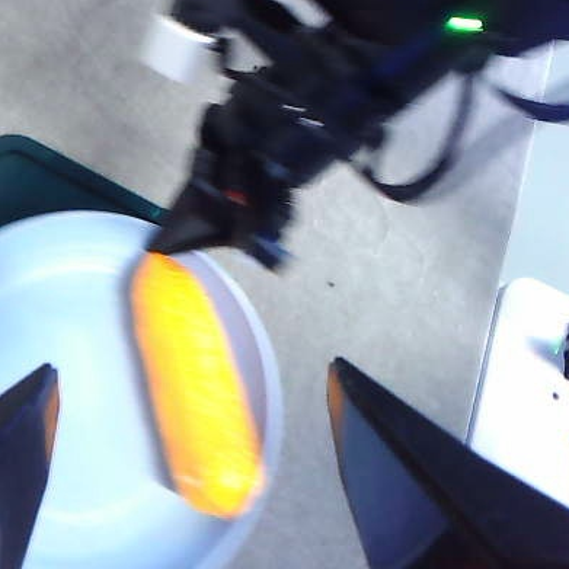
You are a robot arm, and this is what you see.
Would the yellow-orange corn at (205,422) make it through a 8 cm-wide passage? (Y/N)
Y
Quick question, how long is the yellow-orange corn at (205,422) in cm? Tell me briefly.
About 14.8 cm, I think.
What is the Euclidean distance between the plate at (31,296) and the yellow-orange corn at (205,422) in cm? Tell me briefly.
Best guess: 12.8 cm.
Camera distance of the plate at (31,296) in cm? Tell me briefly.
It's 39.5 cm away.
